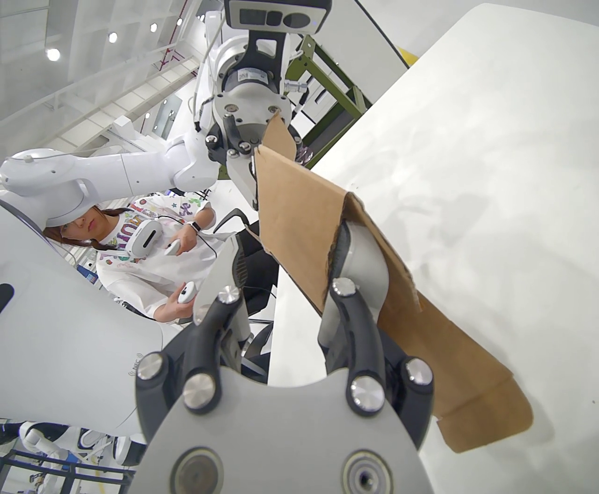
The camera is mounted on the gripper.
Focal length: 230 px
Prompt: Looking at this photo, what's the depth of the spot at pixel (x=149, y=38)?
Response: 494.5cm.

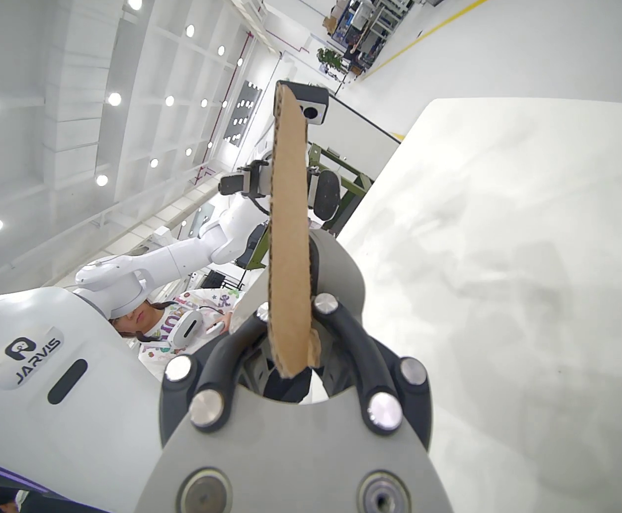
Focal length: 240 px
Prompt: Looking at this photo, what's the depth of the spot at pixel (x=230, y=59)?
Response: 566.8cm.

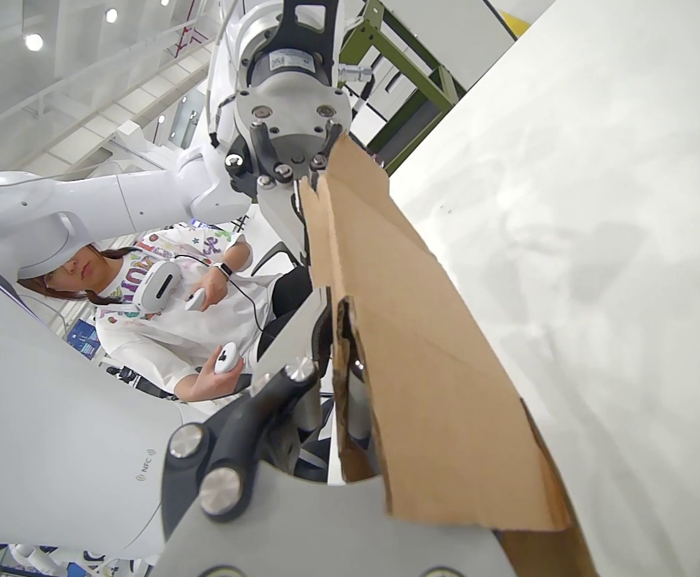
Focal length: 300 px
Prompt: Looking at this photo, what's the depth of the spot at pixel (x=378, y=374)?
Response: 6.7cm.

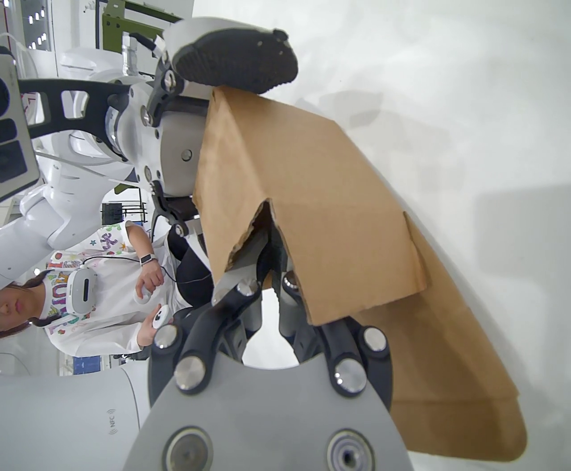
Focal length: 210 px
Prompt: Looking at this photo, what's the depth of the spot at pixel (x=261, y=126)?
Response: 9.9cm.

